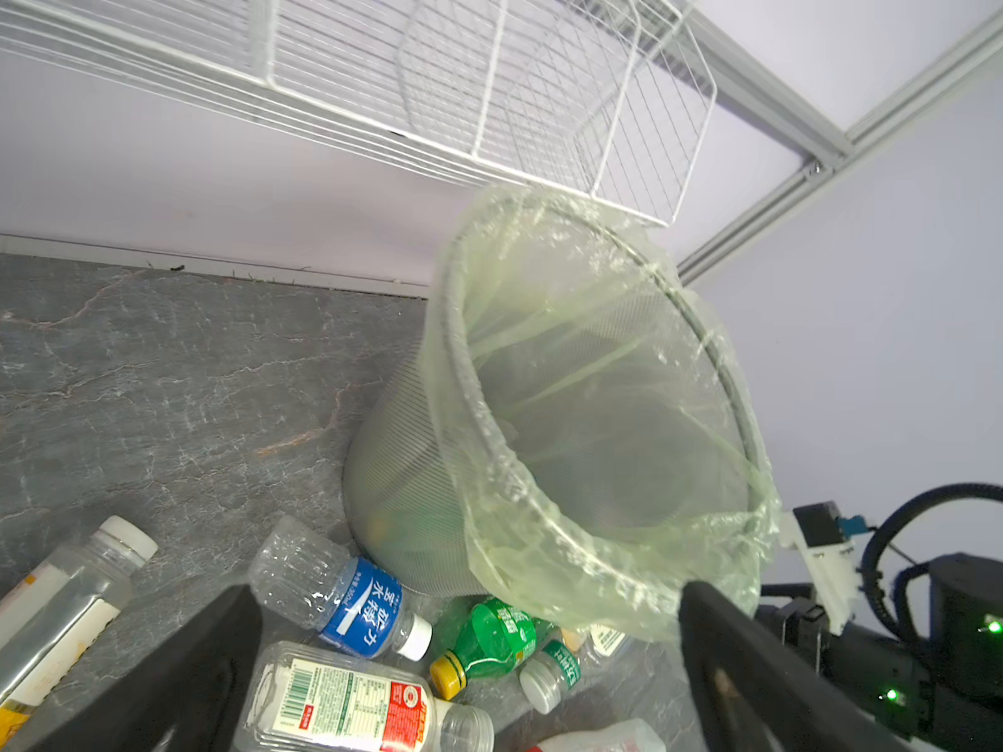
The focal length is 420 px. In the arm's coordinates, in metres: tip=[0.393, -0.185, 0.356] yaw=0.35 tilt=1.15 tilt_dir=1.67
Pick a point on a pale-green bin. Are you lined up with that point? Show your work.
Pale-green bin: at (567, 390)
Where the gripper would land if lowered straight down: (253, 667)
Gap right in the picture ≈ 0.219 m
Gap up in the picture ≈ 0.218 m
Picture right, in the arm's axes = (cos(yaw), sin(yaw)) = (cos(0.35), sin(0.35)) = (0.939, 0.343)
Picture up, in the arm's axes = (-sin(yaw), cos(yaw)) = (-0.343, 0.939)
Move = gap right × picture right + gap up × picture up = 0.219 × (0.939, 0.343) + 0.218 × (-0.343, 0.939) = (0.131, 0.280) m
Goal = tip + move = (0.393, -0.185) + (0.131, 0.280) = (0.524, 0.095) m
Length of the move = √(0.131² + 0.280²) = 0.309 m
Lined up (within 0.02 m)? 0.309 ≥ 0.02, so no
